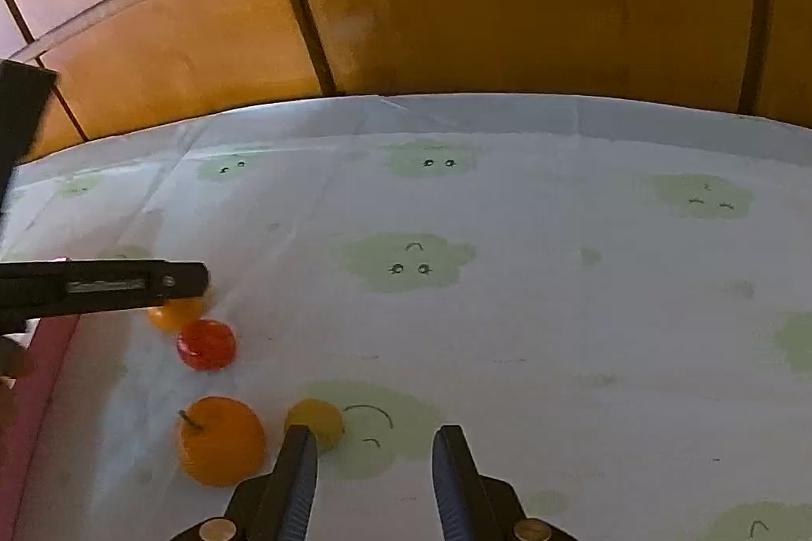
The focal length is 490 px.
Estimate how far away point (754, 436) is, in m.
0.159
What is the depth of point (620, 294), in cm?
22.1
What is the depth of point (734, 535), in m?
0.138
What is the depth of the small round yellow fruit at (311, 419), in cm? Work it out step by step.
Physical size ≈ 2.4 cm
Endpoints: (290, 409), (342, 434)
Size in the image = √((342 − 290)² + (434 − 409)²) = 58 px
Depth = focal length × physical size / size in the image = 490 × 2.4 / 58 = 20.3 cm
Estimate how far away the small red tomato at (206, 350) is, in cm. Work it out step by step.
Physical size ≈ 2.6 cm
Endpoints: (206, 319), (206, 370)
Size in the image = 370 − 319 = 51 px
Depth = focal length × physical size / size in the image = 490 × 2.6 / 51 = 25.0 cm
